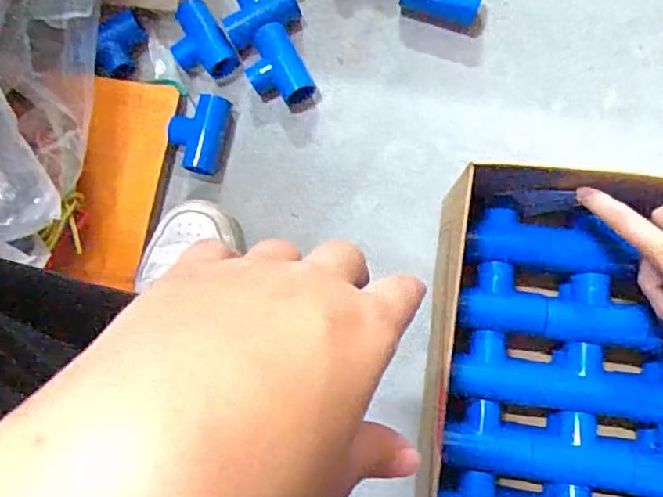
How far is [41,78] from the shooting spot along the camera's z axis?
50.5cm

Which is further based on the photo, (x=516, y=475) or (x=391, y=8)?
(x=391, y=8)

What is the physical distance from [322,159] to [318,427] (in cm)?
43.9

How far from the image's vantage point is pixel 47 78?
0.508m

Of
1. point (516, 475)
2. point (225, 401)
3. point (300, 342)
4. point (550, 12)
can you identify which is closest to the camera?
point (225, 401)

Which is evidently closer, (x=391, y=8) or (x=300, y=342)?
(x=300, y=342)

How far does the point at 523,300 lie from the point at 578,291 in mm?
45

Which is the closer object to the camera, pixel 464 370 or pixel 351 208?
pixel 464 370

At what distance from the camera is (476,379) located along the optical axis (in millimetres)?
457

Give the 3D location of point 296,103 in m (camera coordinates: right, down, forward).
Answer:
(-0.032, -0.130, 0.541)

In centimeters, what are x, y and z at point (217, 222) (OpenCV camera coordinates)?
(-9.6, -2.2, 50.4)

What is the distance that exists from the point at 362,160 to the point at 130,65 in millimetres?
235

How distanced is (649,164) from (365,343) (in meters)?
0.454

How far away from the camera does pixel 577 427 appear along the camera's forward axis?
1.483 feet

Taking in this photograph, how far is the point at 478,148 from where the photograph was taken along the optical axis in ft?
1.742

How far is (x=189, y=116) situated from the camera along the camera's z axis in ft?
1.805

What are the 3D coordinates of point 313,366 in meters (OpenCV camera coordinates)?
(-0.004, 0.026, 0.134)

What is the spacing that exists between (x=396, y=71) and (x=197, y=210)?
21.7cm

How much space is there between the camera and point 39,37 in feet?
1.620

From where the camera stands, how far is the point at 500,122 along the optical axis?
0.531m

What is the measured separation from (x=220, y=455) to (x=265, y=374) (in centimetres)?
2.1

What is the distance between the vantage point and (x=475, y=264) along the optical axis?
1.542 ft

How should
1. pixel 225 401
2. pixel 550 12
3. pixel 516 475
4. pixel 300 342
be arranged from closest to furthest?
pixel 225 401, pixel 300 342, pixel 516 475, pixel 550 12
